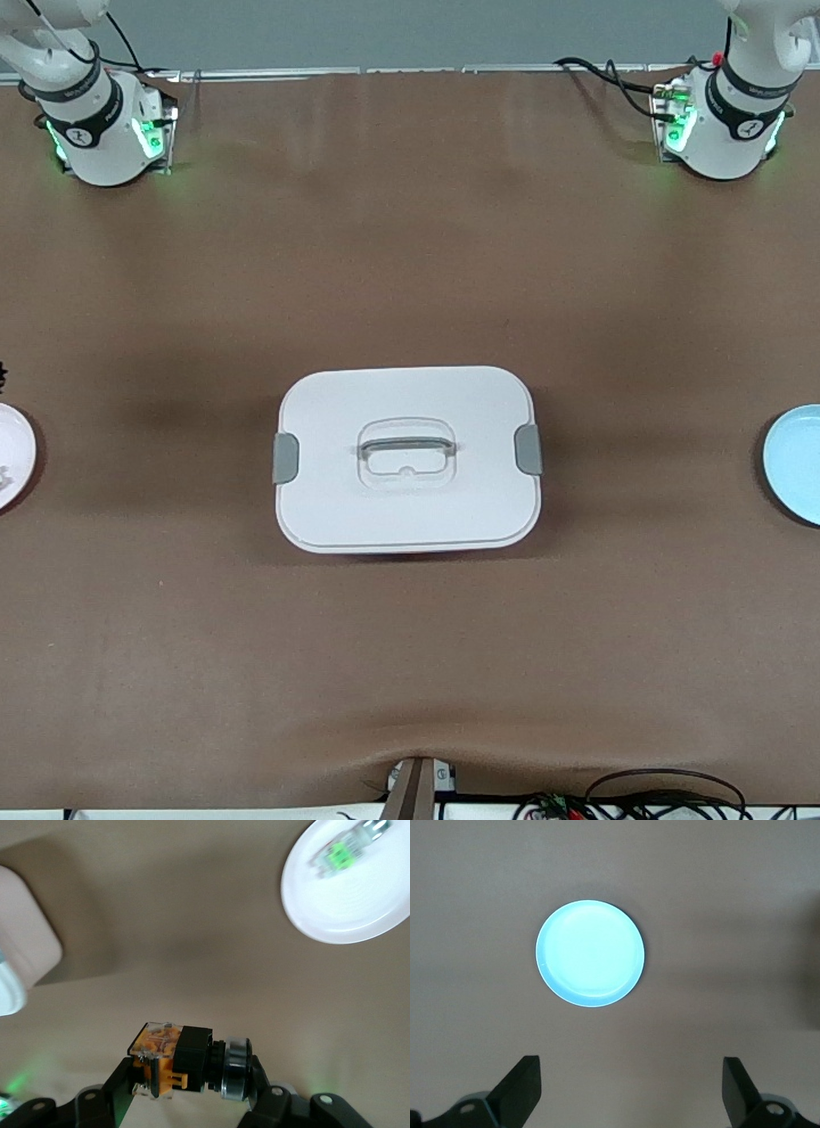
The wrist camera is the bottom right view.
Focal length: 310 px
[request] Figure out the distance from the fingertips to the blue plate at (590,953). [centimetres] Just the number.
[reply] 39.6
